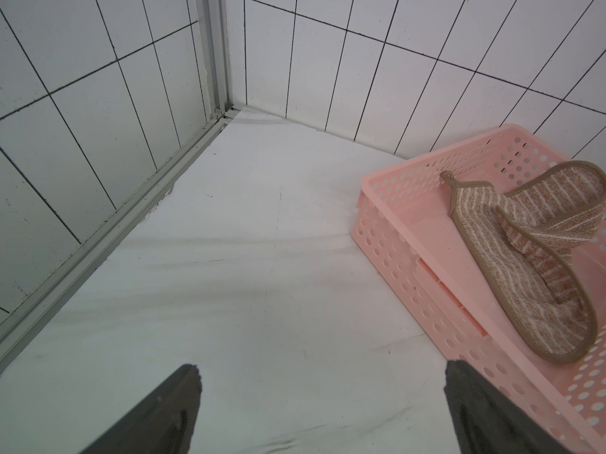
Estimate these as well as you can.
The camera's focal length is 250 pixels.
Measured from the camera, the spot at 373,249 is 27.8 centimetres away.
The spot at 53,80 appears at a camera distance of 22.5 centimetres.
The spot at 531,406 has a depth from the camera of 17.5 centimetres.
In this image, the depth of the spot at 217,95 is roughly 44.5 centimetres.
Out of the spot at 282,293 and the spot at 123,179, closest to the camera is the spot at 282,293.
